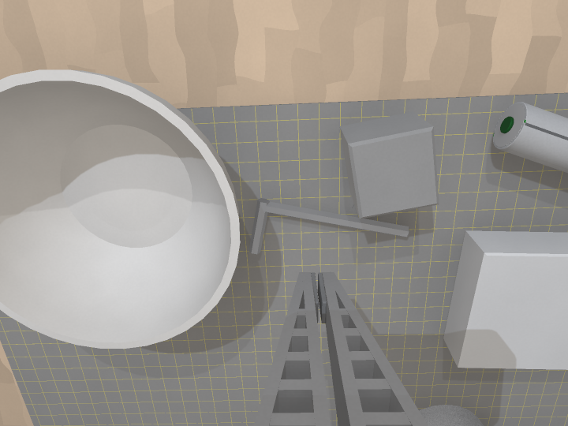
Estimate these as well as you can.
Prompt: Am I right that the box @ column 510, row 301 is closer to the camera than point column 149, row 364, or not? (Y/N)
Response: Y.

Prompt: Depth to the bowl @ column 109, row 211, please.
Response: 18.0 cm.

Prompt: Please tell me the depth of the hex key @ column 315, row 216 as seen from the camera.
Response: 17.9 cm.

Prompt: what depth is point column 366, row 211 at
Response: 15.2 cm.

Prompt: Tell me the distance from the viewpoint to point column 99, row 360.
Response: 21.9 cm.

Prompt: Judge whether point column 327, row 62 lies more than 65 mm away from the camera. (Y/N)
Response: Y.

